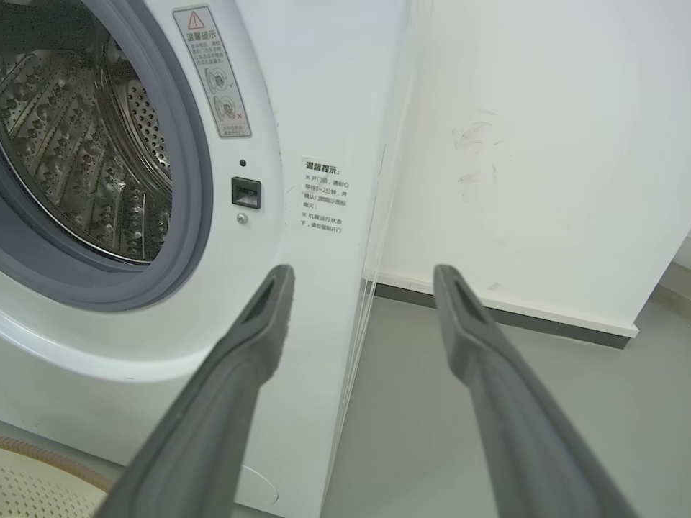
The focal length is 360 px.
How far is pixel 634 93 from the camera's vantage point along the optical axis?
65.8 cm

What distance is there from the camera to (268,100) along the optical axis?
0.749 feet

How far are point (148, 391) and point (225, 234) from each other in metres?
0.23

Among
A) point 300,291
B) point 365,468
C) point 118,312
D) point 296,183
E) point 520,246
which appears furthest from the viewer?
point 520,246

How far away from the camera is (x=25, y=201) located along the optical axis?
1.432 feet

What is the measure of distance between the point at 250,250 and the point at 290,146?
4.15 inches

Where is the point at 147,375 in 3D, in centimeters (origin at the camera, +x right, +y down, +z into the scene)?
(-21.5, 12.7, 39.2)

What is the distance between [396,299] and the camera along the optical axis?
1.00m

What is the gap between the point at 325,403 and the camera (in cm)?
34.7

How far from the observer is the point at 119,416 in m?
0.44

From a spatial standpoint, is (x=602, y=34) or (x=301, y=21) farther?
(x=602, y=34)

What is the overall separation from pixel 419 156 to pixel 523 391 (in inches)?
31.31

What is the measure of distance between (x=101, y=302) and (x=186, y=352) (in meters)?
0.10

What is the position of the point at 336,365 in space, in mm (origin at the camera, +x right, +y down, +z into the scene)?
(-8, 94, 318)

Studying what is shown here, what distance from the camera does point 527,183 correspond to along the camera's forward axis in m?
0.78

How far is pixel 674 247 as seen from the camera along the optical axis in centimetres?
77.2

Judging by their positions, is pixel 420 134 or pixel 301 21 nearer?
pixel 301 21

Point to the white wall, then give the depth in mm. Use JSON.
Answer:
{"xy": [547, 144], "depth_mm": 736}
